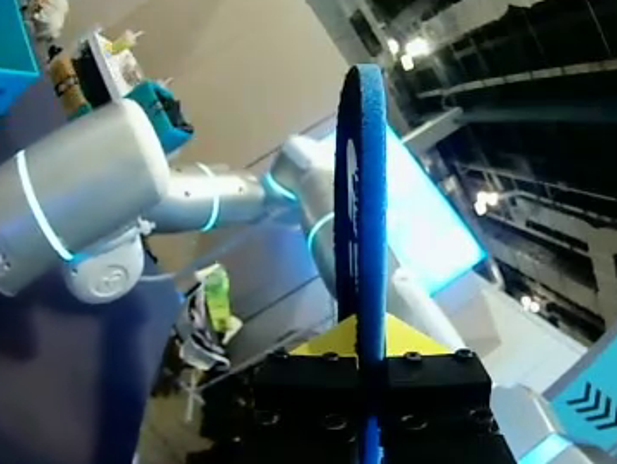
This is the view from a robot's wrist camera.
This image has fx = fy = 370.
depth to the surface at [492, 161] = 654.9 cm
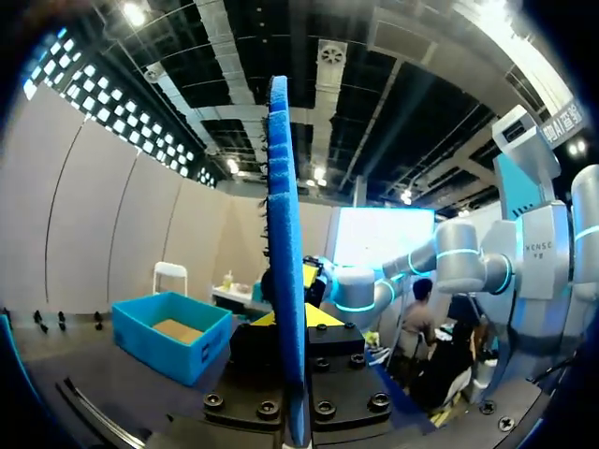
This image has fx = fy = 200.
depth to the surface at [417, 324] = 147.9 cm
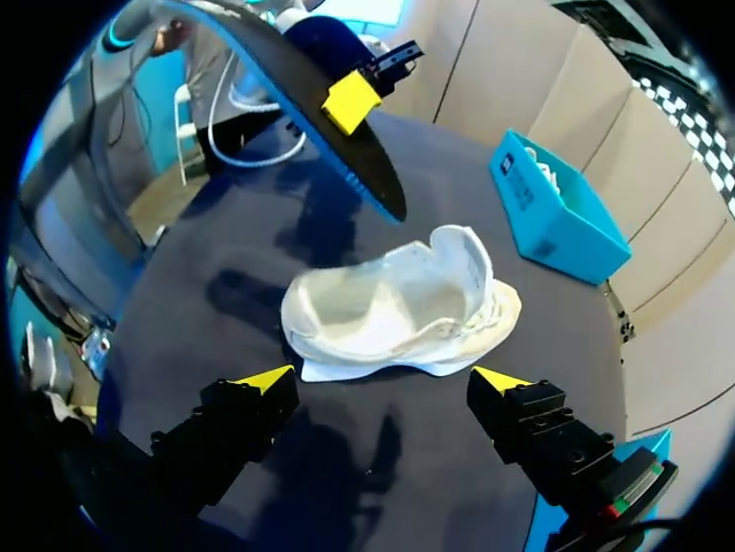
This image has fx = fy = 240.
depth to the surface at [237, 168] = 39.5 cm
